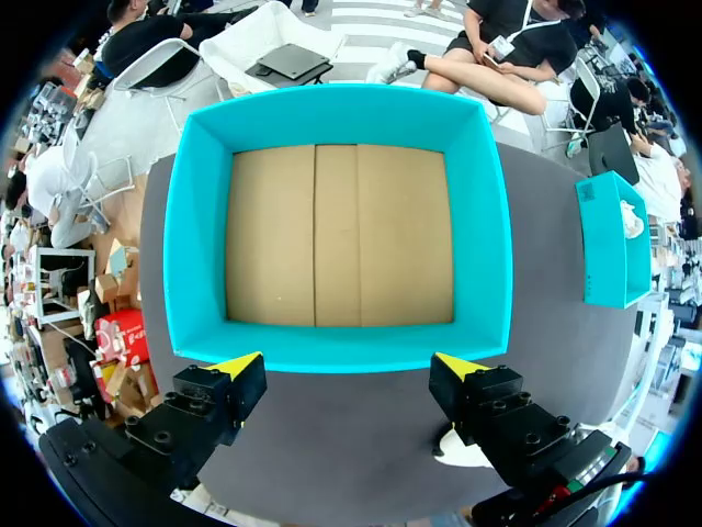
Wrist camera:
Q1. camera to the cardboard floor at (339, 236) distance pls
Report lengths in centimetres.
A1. Around 33.3 centimetres

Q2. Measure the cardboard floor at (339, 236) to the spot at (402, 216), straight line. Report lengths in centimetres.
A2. Around 9.8 centimetres

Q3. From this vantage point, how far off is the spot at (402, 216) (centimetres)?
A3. Around 33.4 centimetres

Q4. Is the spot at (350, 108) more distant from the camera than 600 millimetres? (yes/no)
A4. No

